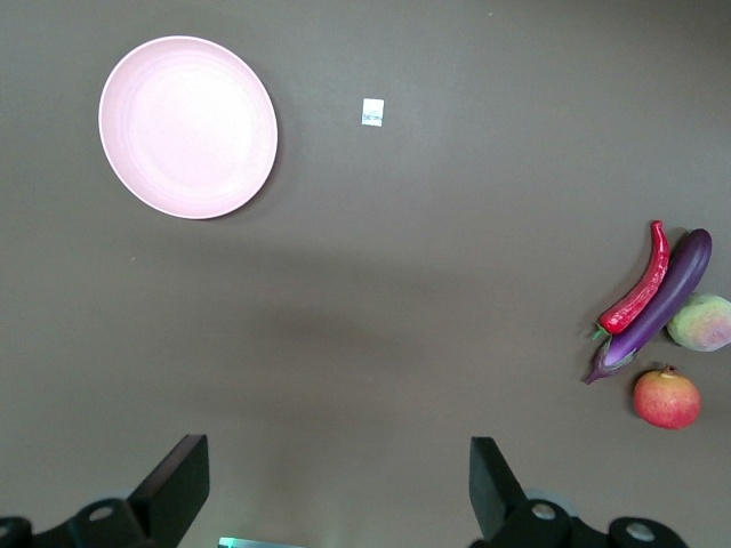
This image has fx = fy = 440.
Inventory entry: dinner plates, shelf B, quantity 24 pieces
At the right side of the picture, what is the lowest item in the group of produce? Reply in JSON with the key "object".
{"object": "pomegranate"}

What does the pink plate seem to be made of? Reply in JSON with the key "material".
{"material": "plastic or ceramic"}

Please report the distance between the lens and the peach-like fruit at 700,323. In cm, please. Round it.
roughly 56 cm

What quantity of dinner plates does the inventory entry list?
24 pieces

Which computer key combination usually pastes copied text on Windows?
Ctrl+V

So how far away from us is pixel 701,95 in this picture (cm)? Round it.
roughly 54 cm

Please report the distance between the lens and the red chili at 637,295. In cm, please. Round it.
roughly 58 cm

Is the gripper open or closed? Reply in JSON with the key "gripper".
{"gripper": "open"}

